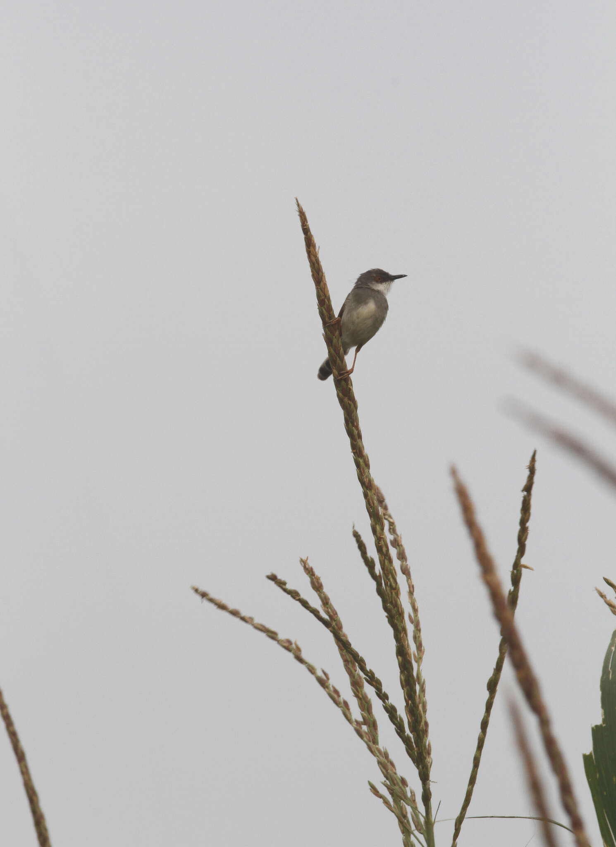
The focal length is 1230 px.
| measured depth of the bird at (361,314) | 36 inches. |
| distance from camera to the point at (360,319) | 36 inches. |
